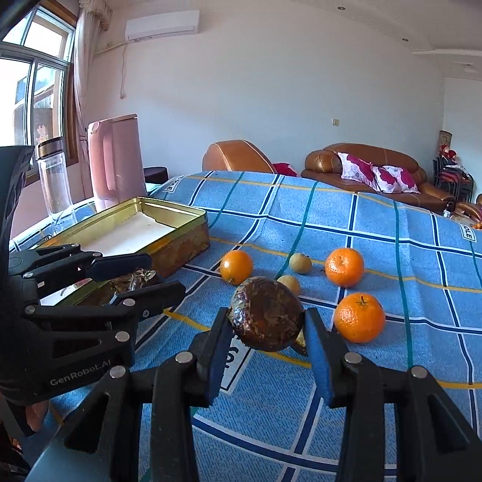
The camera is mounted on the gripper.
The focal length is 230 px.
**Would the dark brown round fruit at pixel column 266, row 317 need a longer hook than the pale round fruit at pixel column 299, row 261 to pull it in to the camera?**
no

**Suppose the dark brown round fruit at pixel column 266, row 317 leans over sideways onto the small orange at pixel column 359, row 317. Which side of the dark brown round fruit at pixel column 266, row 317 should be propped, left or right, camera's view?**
right

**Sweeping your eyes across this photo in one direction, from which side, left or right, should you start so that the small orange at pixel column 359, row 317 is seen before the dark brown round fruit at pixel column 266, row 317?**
right

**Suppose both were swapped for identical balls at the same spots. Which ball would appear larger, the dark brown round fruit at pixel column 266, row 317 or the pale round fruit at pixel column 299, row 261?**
the dark brown round fruit

